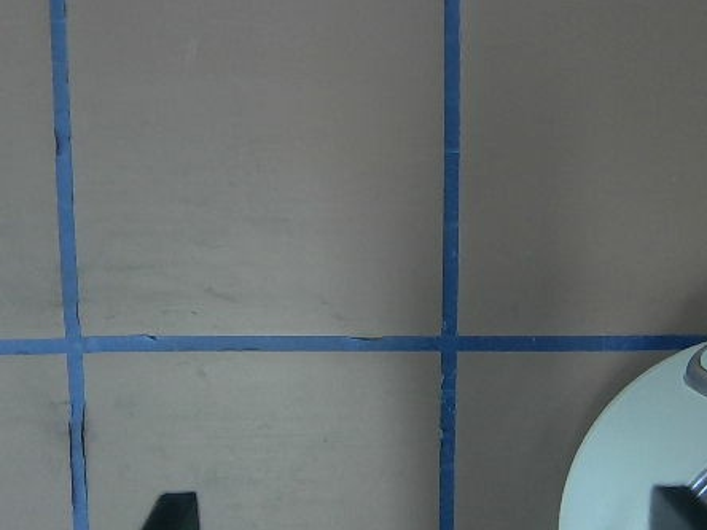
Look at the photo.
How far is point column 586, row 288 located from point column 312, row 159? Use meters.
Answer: 0.190 m
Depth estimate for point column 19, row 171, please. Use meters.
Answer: 0.460 m
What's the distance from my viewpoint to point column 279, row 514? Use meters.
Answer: 0.489 m
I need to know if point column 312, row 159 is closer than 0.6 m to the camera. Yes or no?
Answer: yes
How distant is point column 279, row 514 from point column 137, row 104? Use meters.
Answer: 0.278 m
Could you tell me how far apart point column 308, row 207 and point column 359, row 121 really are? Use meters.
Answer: 0.062 m
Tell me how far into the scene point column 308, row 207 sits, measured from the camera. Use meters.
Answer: 0.459 m
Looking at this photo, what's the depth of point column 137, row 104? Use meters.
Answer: 0.452 m
